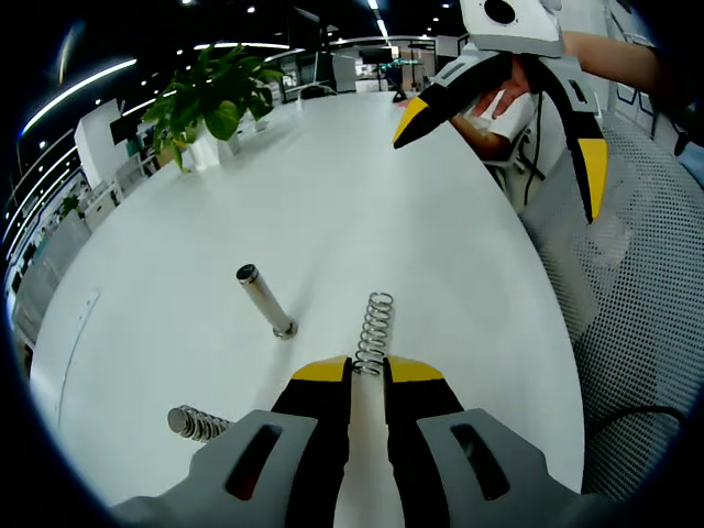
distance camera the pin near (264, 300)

11.7 cm.

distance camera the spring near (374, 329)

14.0 cm.

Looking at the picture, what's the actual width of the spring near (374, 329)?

1.8 cm.

